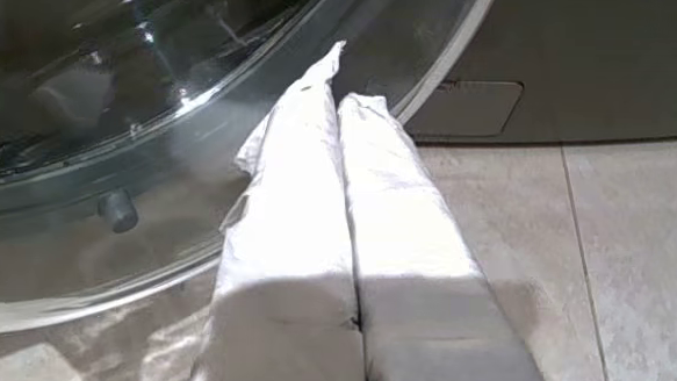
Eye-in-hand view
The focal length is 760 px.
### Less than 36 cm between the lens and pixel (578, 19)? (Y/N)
N

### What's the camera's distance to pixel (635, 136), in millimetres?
about 942 mm

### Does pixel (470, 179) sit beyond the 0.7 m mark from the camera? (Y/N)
Y

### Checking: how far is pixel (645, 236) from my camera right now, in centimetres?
about 90.8 cm

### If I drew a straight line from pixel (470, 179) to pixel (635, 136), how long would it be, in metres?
about 0.207 m

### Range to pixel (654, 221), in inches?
about 36.1 in

